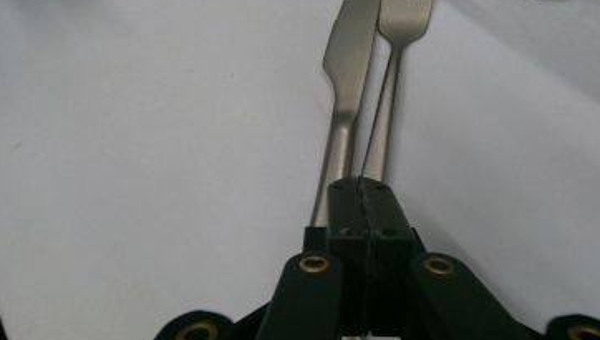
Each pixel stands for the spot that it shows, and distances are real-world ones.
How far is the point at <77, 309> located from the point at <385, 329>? approximately 4.9 inches
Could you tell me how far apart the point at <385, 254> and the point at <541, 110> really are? approximately 4.3 inches
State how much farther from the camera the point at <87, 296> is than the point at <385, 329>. approximately 2.7 inches
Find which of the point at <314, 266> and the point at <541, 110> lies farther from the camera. the point at <541, 110>
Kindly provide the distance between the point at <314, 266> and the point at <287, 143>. approximately 3.5 inches
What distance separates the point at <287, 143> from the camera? approximately 6.0 inches
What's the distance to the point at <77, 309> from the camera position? approximately 5.5 inches
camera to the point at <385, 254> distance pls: approximately 2.8 inches
